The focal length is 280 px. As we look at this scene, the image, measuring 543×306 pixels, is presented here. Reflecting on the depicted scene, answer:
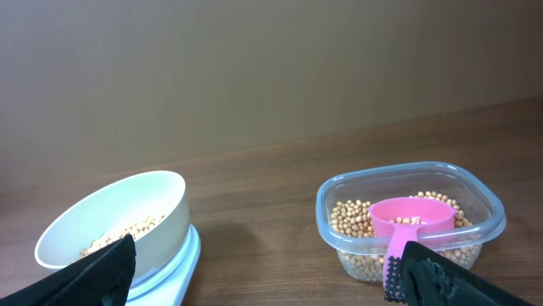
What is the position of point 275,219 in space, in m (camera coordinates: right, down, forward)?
(0.009, 0.098, 0.400)

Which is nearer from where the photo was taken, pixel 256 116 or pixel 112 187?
pixel 112 187

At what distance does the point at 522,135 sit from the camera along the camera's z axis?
442 millimetres

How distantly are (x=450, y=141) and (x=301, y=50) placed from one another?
0.318 metres

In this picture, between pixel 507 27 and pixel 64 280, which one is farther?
pixel 507 27

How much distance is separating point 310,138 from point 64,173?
0.665m

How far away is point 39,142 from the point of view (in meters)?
0.698

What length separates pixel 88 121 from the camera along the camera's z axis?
65.9 centimetres

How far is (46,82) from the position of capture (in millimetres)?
623

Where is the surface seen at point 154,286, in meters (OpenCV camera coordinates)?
(-0.127, 0.150, 0.304)

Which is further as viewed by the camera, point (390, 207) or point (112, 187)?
point (112, 187)

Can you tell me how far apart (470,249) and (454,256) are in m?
0.014

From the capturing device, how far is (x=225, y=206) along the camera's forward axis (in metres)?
0.461

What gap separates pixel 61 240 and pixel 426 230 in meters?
0.392

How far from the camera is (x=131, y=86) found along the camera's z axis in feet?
2.000

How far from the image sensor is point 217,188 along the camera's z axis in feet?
1.704

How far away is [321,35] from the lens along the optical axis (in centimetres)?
52.9
